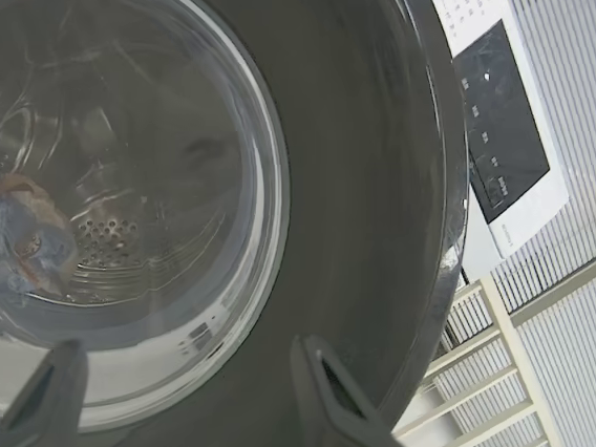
Between the spot at pixel (423,270) and the spot at pixel (539,321), the one that lies farther from the camera is the spot at pixel (539,321).
The spot at pixel (513,402) lies at roughly 1.4 meters from the camera.
From the spot at pixel (539,321) to the spot at pixel (594,134) it is 0.5 meters.
The camera is separated from the spot at pixel (594,134) by 1.4 meters.
